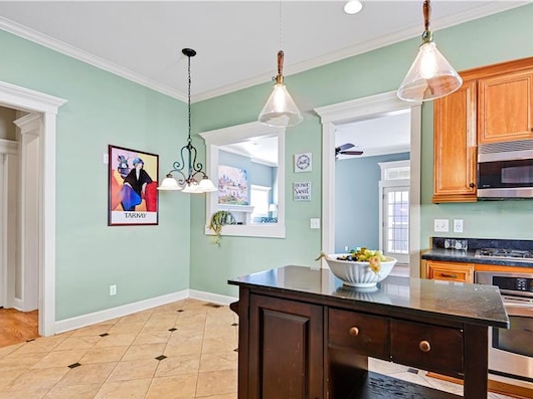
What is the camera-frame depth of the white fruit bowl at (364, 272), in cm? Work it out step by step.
Edges: (323, 259), (396, 263)
Physical span parallel to the image plane: about 33.6 cm
Span in pixels = sqrt((396 - 323)^2 + (263 - 259)^2) = 73 px
Focal length: about 320 px
Distance = focal length * physical span / span in pixels = 320 * 33.6 / 73 = 147.3 cm
